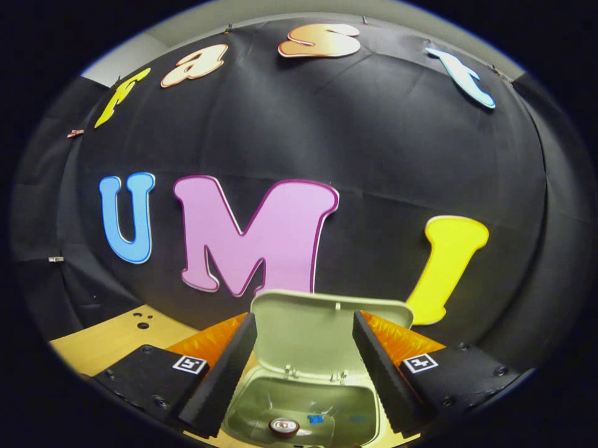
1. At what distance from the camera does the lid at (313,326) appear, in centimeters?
19.3 cm.
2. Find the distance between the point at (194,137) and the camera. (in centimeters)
35.3 cm.
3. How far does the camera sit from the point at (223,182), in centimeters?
35.9 cm.
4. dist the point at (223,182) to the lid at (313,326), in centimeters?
31.9 cm.
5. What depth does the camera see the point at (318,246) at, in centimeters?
35.0 cm.
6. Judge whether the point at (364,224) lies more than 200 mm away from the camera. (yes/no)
Yes.
